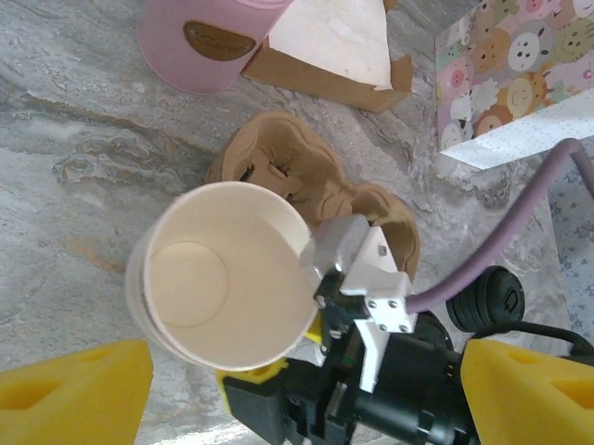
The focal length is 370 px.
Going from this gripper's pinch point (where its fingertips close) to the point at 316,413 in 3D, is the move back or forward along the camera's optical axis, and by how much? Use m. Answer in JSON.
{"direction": "forward", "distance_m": 0.087}

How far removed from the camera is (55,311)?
27.4 cm

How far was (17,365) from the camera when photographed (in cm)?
25.7

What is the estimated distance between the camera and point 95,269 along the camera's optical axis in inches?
11.50

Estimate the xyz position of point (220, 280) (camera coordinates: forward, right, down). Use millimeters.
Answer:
(269, -60, 42)

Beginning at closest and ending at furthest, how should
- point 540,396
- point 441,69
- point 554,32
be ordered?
1. point 540,396
2. point 554,32
3. point 441,69

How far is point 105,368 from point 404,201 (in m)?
0.462

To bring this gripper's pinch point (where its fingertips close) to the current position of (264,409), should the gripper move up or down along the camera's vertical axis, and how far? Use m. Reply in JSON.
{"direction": "down", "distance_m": 0.063}

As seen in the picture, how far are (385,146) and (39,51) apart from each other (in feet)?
1.273

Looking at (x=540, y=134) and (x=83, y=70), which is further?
(x=540, y=134)

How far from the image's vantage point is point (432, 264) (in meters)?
0.503

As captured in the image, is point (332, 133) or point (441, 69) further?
point (441, 69)

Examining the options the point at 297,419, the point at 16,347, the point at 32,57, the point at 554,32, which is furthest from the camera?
the point at 554,32

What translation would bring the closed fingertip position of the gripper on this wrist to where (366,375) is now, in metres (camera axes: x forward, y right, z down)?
(0.095, 0.032, 0.044)

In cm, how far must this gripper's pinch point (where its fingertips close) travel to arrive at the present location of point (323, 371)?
10.6

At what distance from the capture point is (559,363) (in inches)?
2.90

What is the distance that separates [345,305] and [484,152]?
483mm

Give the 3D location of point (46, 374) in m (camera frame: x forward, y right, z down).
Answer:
(0.071, -0.050, 0.030)

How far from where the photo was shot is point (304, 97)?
17.25 inches

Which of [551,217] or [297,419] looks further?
[551,217]

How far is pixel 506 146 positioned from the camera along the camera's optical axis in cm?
52.5

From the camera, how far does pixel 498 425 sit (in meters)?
0.077

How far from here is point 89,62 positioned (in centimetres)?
31.8

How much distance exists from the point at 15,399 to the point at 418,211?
49.1 cm

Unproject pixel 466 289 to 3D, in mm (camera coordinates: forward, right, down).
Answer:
(480, 218, 88)

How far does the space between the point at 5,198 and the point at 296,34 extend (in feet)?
1.055

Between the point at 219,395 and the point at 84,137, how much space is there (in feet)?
0.830
